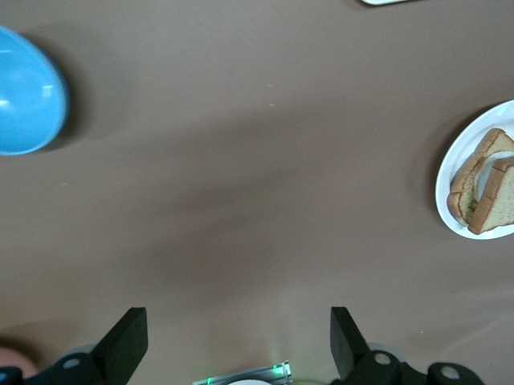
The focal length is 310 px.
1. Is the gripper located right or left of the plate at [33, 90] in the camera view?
right
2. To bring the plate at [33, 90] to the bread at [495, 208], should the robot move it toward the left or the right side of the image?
right
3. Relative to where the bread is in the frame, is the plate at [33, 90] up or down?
up
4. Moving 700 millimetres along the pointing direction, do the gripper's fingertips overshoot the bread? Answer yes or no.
yes
